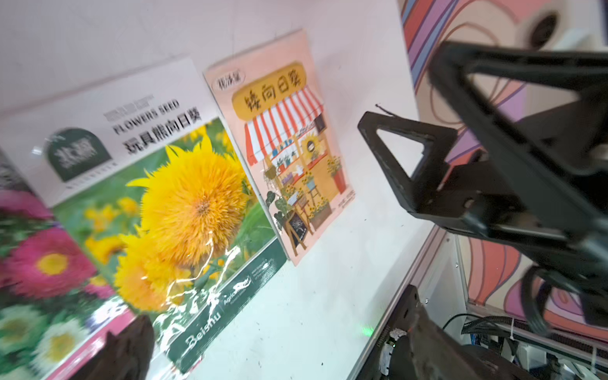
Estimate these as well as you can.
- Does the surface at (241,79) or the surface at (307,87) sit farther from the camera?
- the surface at (307,87)
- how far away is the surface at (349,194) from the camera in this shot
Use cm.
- 30.7 centimeters
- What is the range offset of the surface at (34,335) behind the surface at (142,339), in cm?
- 3.5 centimeters
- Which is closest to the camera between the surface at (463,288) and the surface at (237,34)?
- the surface at (237,34)
